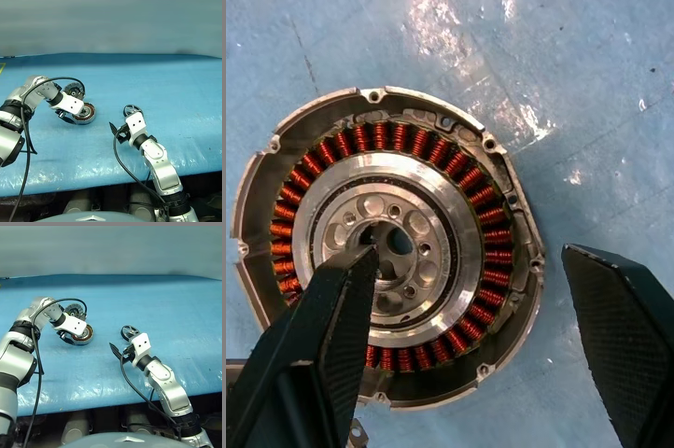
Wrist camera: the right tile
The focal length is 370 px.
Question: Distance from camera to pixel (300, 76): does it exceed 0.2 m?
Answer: No.

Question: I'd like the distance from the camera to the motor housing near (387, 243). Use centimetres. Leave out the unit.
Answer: 12.0

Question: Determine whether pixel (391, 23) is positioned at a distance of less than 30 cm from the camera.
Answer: Yes.

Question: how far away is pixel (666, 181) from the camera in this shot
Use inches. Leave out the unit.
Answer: 4.7

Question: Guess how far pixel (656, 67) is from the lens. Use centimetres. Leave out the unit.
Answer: 11.4

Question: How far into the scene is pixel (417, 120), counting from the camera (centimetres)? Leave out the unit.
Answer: 10.5

